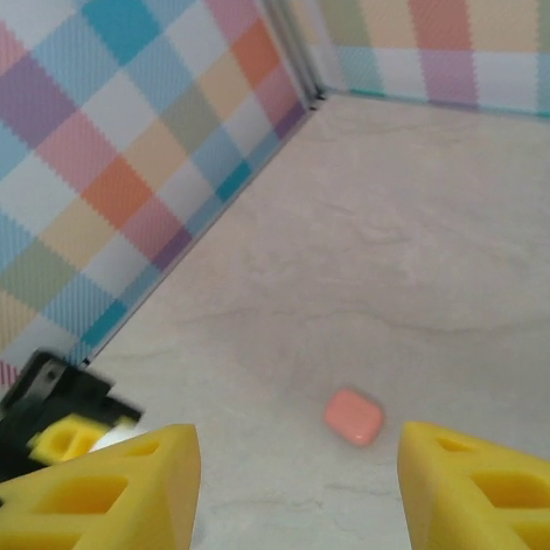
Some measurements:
Would a 3.5 centimetres slot accommodate the small coral-pink case at 354,416 widthwise? Answer: No
Which object lies further away from the lens, the beige table at 471,260 or the small coral-pink case at 354,416? Answer: The beige table
